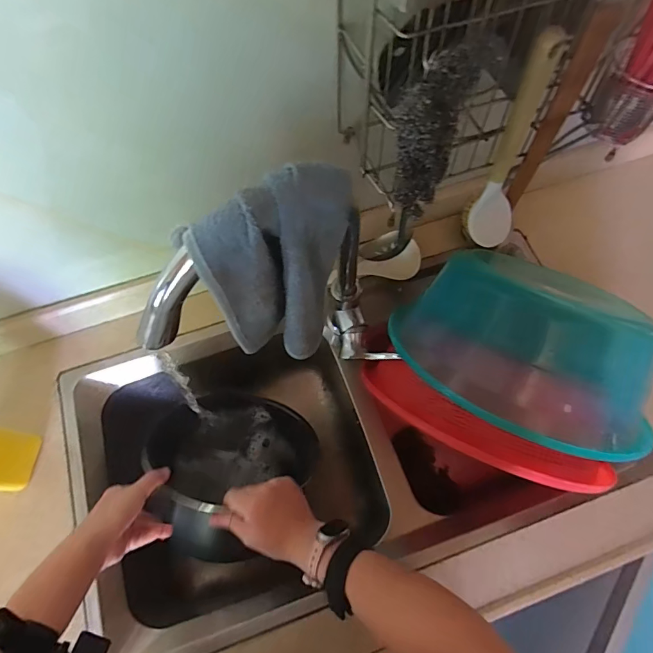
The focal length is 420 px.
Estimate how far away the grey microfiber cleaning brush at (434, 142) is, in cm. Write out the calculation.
Opposite edges: (492, 33), (372, 251)
Real span across the view: about 20.0 cm
Span in pixels = sqrt((492 - 372)^2 + (251 - 33)^2) = 249 px
Depth = focal length * real span / span in pixels = 420 * 20.0 / 249 = 33.7 cm
